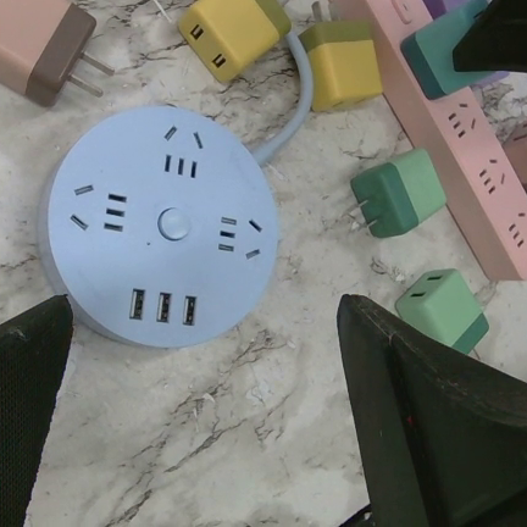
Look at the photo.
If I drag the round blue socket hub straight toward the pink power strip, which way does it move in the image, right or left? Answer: Right
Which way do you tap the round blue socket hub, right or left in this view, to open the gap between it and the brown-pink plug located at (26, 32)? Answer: Right
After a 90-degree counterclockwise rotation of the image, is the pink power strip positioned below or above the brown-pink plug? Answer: Above
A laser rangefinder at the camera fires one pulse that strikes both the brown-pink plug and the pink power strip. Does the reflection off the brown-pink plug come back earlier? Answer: Yes
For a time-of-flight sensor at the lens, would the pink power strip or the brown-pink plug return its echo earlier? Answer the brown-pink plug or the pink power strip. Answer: The brown-pink plug
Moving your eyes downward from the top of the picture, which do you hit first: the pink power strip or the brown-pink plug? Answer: The brown-pink plug
